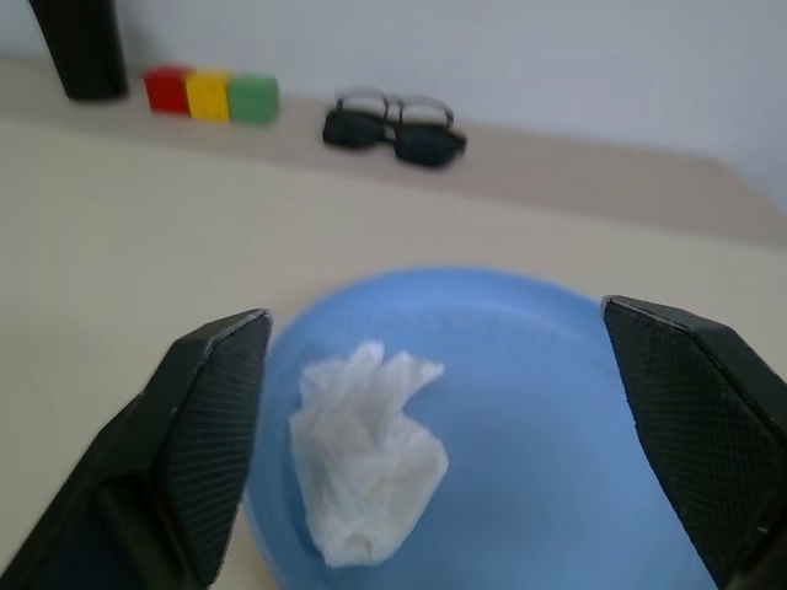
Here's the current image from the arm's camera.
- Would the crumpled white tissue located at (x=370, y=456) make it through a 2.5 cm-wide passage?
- no
